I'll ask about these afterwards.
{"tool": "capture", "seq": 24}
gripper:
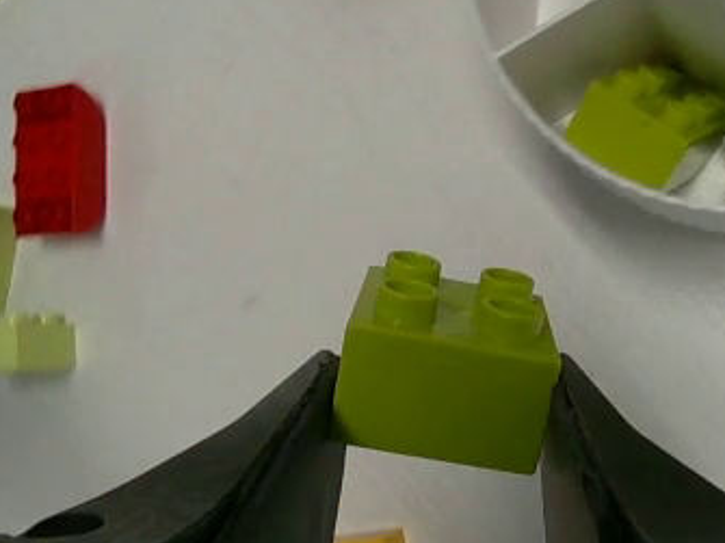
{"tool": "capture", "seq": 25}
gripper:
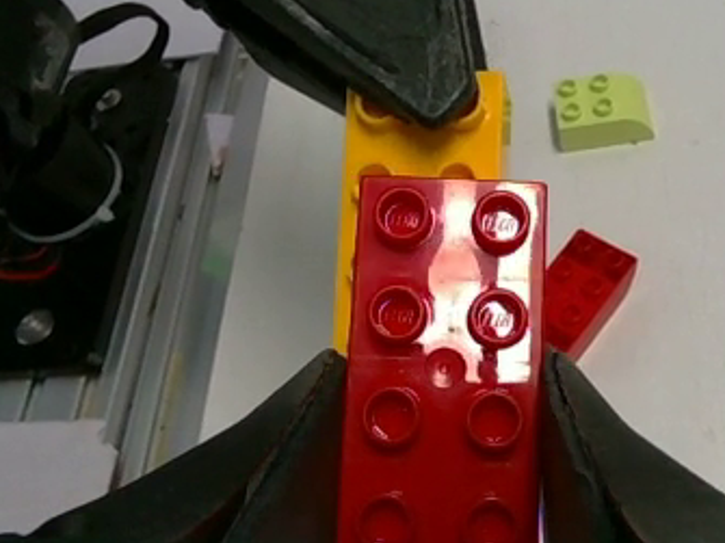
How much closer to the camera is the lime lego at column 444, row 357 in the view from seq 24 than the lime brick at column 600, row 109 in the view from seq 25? 11.6 inches.
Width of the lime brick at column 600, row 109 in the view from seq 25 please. Roughly 1.9 inches.
